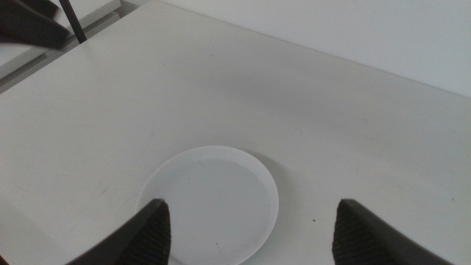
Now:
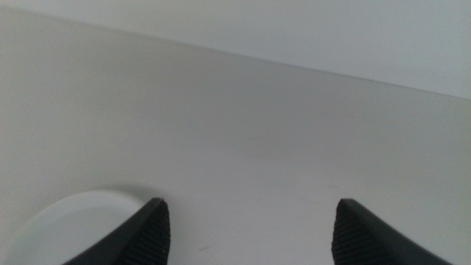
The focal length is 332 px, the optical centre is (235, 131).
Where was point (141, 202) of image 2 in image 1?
[272, 164]
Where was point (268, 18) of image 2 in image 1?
[430, 26]
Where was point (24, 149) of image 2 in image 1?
[185, 99]
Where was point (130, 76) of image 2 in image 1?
[280, 60]
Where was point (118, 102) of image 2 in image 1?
[266, 79]
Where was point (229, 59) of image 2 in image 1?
[376, 62]
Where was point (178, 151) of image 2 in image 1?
[312, 130]
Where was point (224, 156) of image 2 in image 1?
[356, 145]
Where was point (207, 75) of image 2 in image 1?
[352, 71]
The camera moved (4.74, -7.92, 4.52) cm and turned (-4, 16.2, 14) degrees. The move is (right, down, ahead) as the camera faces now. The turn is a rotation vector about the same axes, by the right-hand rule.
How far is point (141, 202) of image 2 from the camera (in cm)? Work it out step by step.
In image 1: (272, 164)
Lens distortion: small
Corrected for the turn = (272, 164) rotated by (4, -16.2, -14) degrees = (182, 142)
Parallax in y = 142 - 202 = -60 px
Pixels from centre = 142 - 131 = 11 px
Depth = (focal length * move down - pixels from centre * move ahead) / parallax = (332 * (-7.92) - 11 * 4.52) / (-60) = (-2629.44 - 49.72) / (-60) = -2679.16 / (-60) = 44.7 cm
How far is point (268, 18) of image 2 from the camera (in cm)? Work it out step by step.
In image 1: (430, 26)
Lens distortion: small
Corrected for the turn = (430, 26) rotated by (4, -16.2, -14) degrees = (293, -18)
Parallax in y = -18 - 18 = -36 px
Pixels from centre = -18 - 131 = -149 px
Depth = (focal length * move down - pixels from centre * move ahead) / parallax = (332 * (-7.92) - (-149) * 4.52) / (-36) = (-2629.44 - (-673.48)) / (-36) = -1955.96 / (-36) = 54.3 cm
